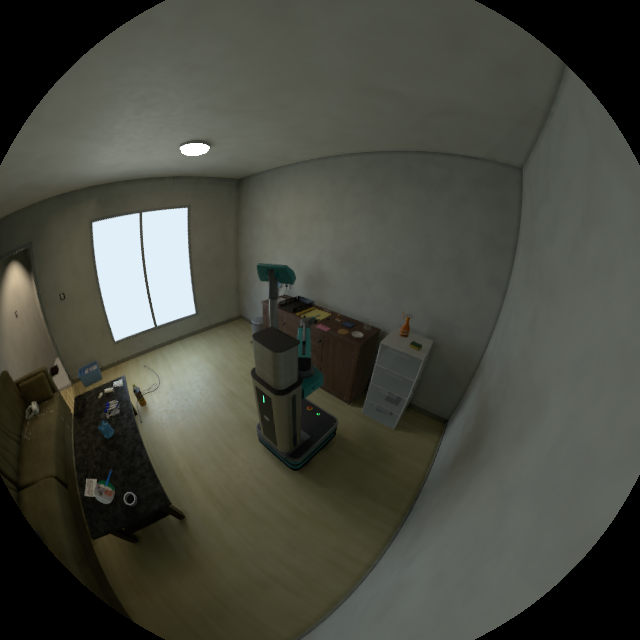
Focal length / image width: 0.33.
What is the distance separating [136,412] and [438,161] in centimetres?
376.6

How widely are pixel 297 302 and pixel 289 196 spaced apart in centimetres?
134.9

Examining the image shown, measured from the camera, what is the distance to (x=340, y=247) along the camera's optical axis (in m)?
2.133

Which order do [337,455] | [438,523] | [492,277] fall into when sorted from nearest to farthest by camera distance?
1. [438,523]
2. [492,277]
3. [337,455]

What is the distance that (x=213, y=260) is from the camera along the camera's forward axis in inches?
121.29

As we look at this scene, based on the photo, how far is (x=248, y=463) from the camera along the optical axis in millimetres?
1436

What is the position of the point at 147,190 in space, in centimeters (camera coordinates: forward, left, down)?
(182.0, 230.5, -173.1)

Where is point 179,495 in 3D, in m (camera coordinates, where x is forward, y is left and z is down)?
(1.000, 1.090, 1.362)

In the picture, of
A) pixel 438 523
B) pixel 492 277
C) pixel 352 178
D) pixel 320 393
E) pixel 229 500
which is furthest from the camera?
pixel 320 393

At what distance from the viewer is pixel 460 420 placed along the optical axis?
1337 mm

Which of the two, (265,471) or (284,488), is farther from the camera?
(265,471)

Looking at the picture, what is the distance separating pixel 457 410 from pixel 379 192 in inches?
86.13

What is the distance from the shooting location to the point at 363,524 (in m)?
1.010

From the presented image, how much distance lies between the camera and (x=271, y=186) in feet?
8.098

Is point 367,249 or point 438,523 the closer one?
point 438,523

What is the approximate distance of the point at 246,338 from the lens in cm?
326.8

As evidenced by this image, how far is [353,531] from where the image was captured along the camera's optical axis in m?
0.962

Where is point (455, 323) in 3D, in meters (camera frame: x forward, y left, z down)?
(1.605, -1.178, 0.030)

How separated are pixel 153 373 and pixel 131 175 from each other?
258.5 cm

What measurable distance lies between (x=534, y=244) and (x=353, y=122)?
138.7 cm

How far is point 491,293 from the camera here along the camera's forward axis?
4.360 ft

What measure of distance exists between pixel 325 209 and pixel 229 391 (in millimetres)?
2277
